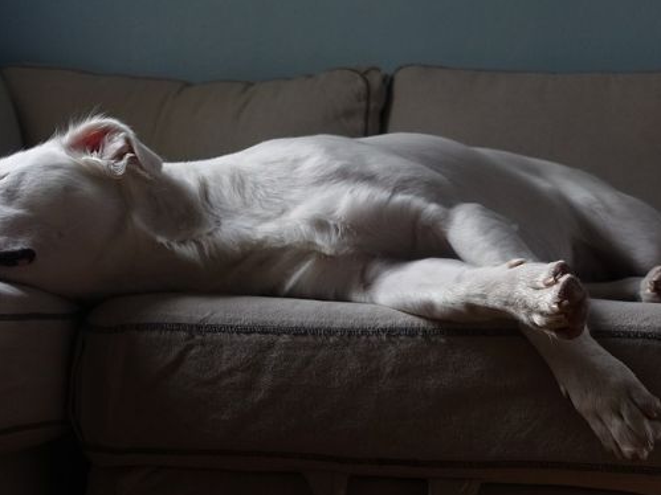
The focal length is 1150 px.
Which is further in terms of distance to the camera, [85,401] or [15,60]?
[15,60]

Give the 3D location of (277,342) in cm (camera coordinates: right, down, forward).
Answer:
(-7, 12, 149)

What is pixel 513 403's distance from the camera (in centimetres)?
138

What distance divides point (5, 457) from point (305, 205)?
1.88 feet

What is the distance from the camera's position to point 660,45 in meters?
3.04

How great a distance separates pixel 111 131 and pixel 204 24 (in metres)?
1.57

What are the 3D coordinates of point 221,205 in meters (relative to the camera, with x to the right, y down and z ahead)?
(-0.17, -0.07, 1.84)

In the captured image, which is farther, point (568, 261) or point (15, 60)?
point (15, 60)

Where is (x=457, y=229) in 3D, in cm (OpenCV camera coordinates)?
(19, -3, 171)

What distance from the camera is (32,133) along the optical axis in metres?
3.07

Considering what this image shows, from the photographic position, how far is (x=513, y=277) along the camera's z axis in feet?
4.54

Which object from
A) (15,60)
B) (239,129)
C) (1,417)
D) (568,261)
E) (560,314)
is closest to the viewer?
(560,314)

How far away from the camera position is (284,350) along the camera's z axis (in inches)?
58.2

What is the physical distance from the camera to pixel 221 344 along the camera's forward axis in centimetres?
151

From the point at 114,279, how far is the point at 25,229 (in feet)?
0.50

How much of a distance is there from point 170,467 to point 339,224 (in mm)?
448

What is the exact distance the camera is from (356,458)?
4.72 feet

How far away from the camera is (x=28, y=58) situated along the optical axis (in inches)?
139

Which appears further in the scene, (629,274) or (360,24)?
(360,24)

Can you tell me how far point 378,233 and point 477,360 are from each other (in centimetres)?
39

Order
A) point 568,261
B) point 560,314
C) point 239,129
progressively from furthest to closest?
point 239,129
point 568,261
point 560,314

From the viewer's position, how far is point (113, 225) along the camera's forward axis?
1.79 m

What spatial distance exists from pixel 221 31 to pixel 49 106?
0.58 m
